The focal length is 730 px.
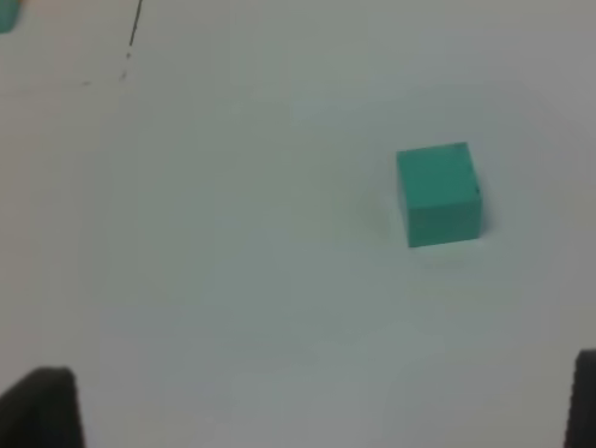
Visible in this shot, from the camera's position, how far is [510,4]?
21.28 inches

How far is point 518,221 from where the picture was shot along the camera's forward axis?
0.423 meters

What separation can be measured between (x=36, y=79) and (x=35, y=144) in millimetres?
70

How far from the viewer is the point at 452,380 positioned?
1.211ft

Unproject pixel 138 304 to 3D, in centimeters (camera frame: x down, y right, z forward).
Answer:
(4.6, -9.1, 41.8)

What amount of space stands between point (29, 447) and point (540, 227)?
36.5 centimetres

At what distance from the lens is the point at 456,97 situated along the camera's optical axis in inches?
19.27

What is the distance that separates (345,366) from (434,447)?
5.9cm

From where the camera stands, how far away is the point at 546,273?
0.401 meters

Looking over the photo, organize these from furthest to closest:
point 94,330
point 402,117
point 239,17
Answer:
point 239,17 → point 402,117 → point 94,330

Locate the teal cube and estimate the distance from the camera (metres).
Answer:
(439,195), 0.395 metres

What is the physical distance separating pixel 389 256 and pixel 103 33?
1.017 feet

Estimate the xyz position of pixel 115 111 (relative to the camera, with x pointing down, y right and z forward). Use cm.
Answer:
(-8.1, -13.0, 52.1)

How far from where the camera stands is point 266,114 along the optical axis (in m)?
0.501

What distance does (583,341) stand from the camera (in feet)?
1.228

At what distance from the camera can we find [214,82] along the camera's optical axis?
527 millimetres

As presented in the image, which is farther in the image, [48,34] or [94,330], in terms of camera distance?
[48,34]

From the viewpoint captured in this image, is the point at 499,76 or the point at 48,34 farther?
the point at 48,34
